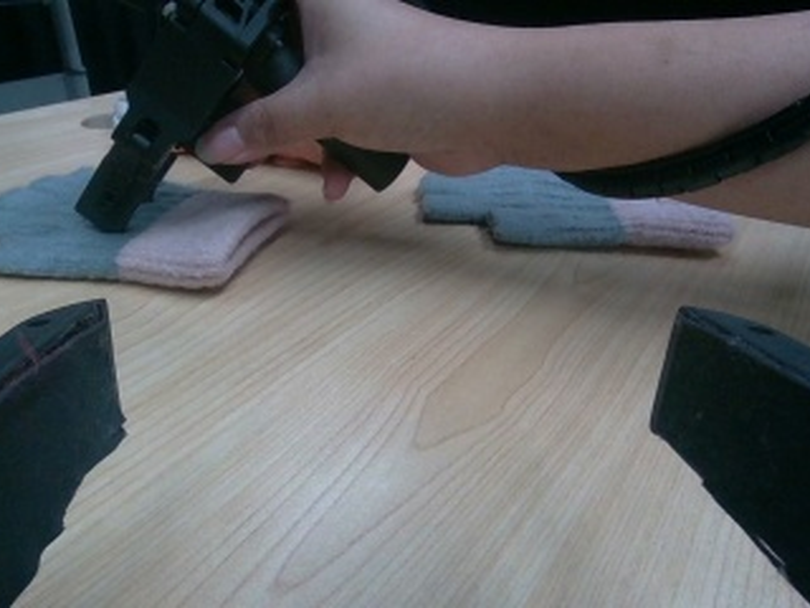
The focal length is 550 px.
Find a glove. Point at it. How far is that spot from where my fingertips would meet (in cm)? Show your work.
Where the fingertips would meet: pixel (381, 341), depth ≈ 11.4 cm
Glove: pixel (537, 211), depth ≈ 29.1 cm
Forward = object depth - fingertip depth = 29.1 - 11.4 = 17.7 cm
Right of the fingertips ≈ 9.8 cm
Down from the fingertips ≈ -5.7 cm
Straight-line distance = √(forward² + right² + down²) = √(17.7² + 9.8² + (-5.7)²) = 21.0 cm
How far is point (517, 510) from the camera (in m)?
0.151
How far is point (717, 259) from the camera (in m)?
0.269
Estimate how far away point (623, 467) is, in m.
0.164
